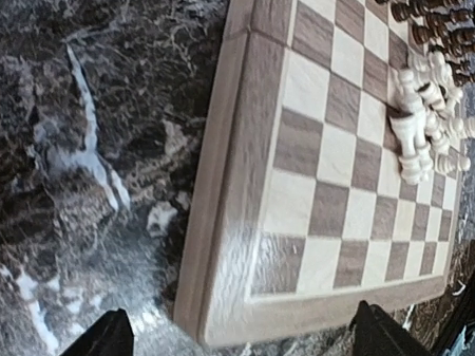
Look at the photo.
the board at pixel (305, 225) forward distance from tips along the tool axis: 0.08 meters
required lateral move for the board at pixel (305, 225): Right
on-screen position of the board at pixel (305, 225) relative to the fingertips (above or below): Above
